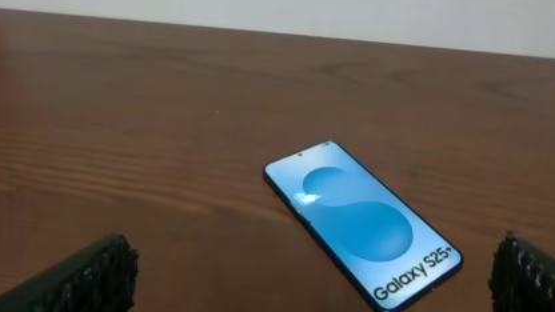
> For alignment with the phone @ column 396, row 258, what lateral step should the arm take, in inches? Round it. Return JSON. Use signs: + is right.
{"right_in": 2}
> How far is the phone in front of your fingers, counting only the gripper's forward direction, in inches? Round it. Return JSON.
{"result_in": 6}
